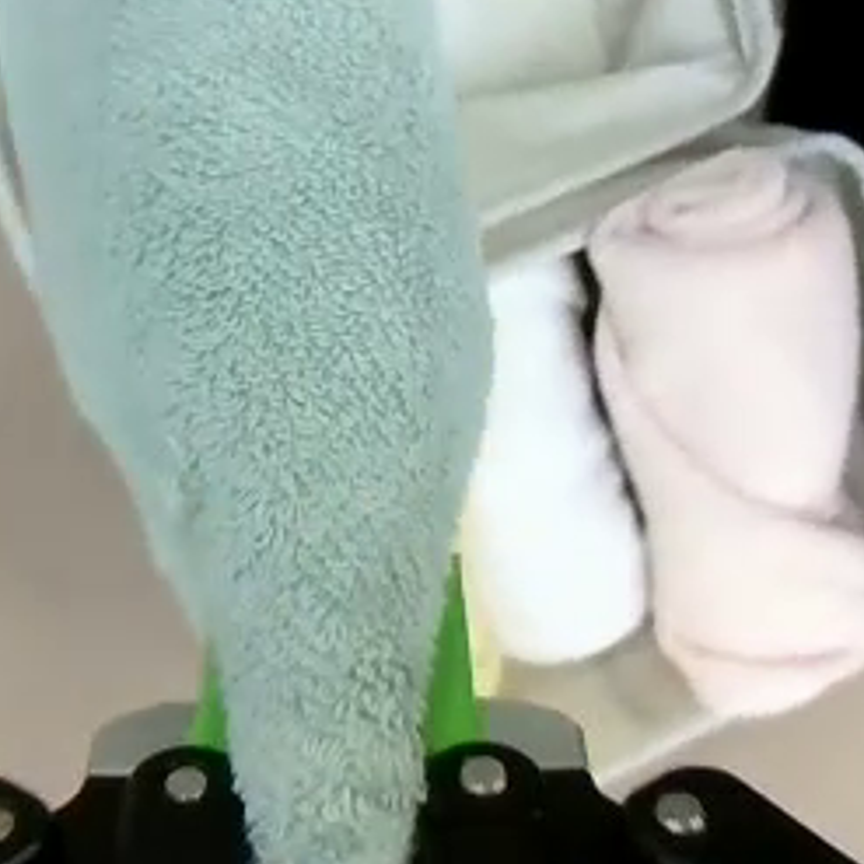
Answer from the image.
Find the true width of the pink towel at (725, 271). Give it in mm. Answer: 90mm
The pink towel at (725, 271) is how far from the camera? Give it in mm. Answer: 401mm
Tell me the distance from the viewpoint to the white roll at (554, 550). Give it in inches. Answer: 20.2in
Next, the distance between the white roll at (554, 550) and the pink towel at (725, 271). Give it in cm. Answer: 16.7cm
